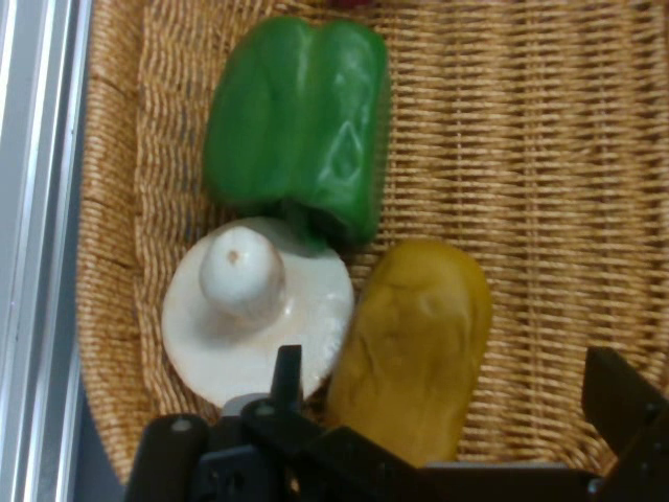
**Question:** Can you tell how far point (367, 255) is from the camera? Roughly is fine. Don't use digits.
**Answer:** two hundred sixty-seven millimetres

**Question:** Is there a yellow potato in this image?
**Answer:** yes

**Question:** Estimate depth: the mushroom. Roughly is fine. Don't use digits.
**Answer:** two hundred seven millimetres

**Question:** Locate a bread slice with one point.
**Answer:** not found

